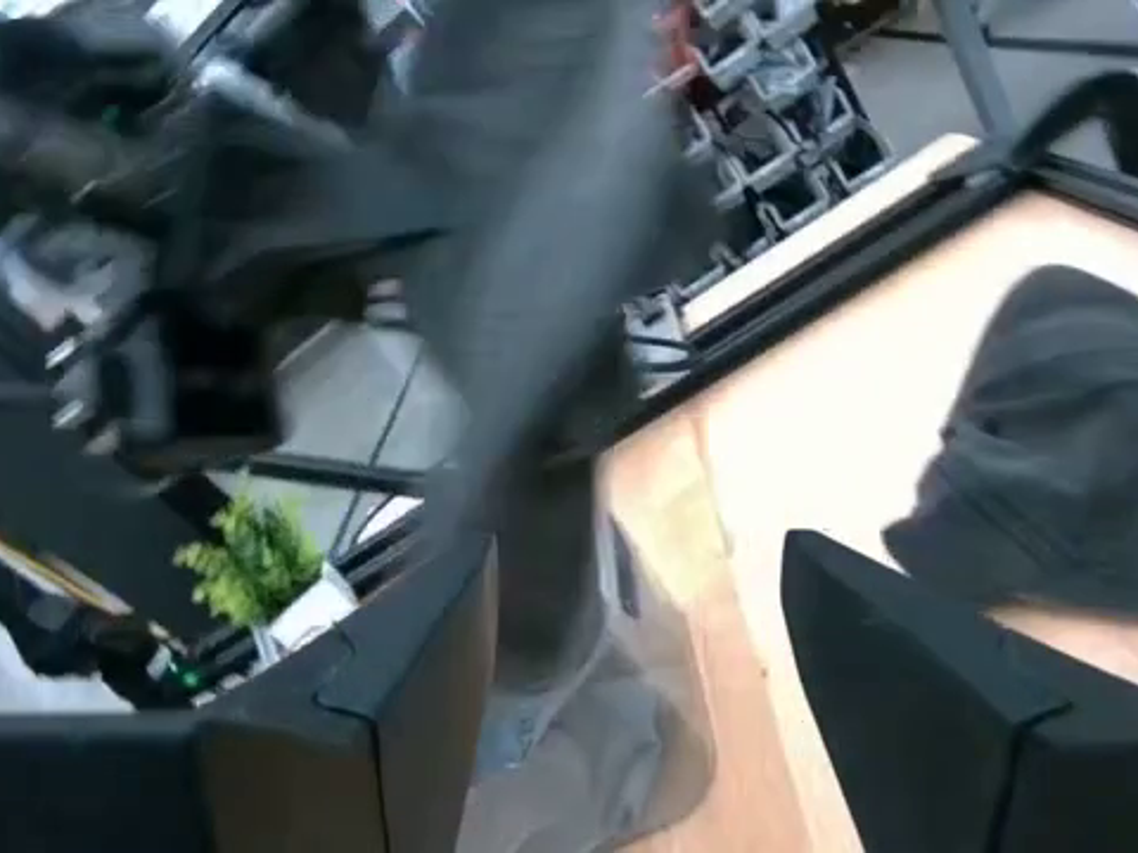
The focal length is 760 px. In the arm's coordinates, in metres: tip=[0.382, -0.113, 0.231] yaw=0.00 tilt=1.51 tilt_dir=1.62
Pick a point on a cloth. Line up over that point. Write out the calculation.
Cloth: pixel (1117, 496)
Going straight down, the gripper lands: below the picture
Gap right in the picture ≈ 0.119 m
Gap up in the picture ≈ 0.161 m
Picture right, in the arm's axes = (cos(yaw), sin(yaw)) = (cos(0.00), sin(0.00)) = (1.000, 0.000)
Picture up, in the arm's axes = (-sin(yaw), cos(yaw)) = (0.000, 1.000)
Move = gap right · picture right + gap up · picture up = 0.119 · (1.000, 0.000) + 0.161 · (0.000, 1.000) = (0.119, 0.161) m
Target = tip + move = (0.382, -0.113) + (0.119, 0.161) = (0.501, 0.048) m
Distance to move = √(0.119² + 0.161²) = 0.200 m
Already lined up (within 0.02 m)? 0.200 ≥ 0.02, so no
